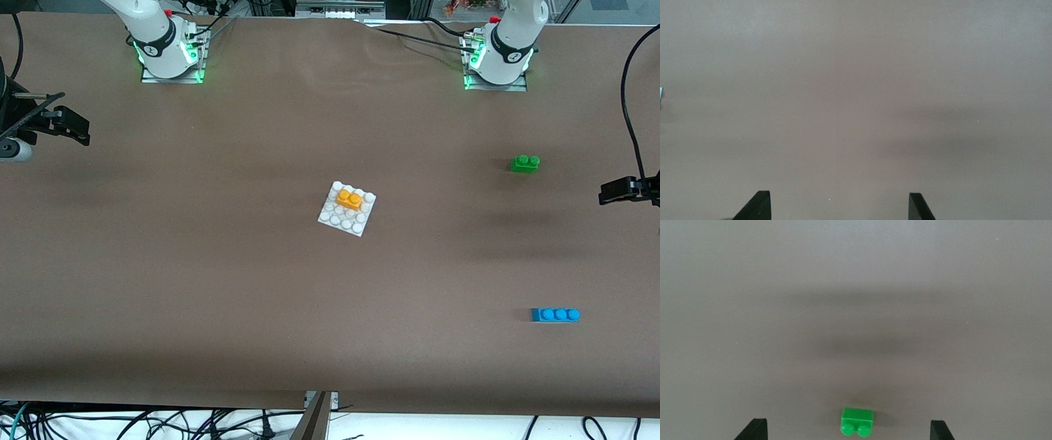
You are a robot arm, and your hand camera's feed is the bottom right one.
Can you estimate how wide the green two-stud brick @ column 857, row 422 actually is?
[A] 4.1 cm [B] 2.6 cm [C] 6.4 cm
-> C
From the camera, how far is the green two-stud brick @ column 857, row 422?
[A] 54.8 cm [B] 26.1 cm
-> A
